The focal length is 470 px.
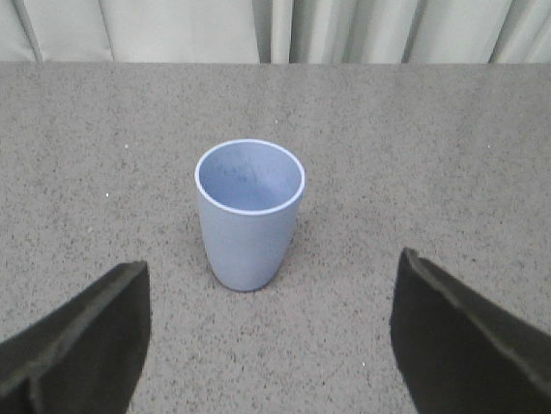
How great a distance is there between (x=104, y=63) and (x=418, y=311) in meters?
0.611

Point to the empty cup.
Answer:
(249, 211)

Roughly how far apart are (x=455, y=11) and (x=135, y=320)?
0.698m

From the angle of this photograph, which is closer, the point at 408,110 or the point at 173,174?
the point at 173,174

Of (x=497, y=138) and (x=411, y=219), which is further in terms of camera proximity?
(x=497, y=138)

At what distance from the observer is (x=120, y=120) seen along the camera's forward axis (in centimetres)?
53.3

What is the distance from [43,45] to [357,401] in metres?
0.542

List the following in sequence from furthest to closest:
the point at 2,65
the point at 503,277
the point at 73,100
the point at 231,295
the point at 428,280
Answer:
the point at 2,65 > the point at 73,100 > the point at 503,277 > the point at 231,295 > the point at 428,280

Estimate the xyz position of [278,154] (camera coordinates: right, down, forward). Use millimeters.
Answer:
(3, -40, 355)

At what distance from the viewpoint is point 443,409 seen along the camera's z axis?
0.297 ft

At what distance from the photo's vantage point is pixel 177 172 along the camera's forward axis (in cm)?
48.1

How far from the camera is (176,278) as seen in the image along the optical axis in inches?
15.42

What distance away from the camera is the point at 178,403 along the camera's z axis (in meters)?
0.323

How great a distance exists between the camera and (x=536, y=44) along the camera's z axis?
709mm

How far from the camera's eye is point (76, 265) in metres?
0.392

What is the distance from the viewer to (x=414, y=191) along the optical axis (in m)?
0.493

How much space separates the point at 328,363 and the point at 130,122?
342mm

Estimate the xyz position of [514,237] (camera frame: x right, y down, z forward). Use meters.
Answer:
(0.227, 0.028, 0.458)
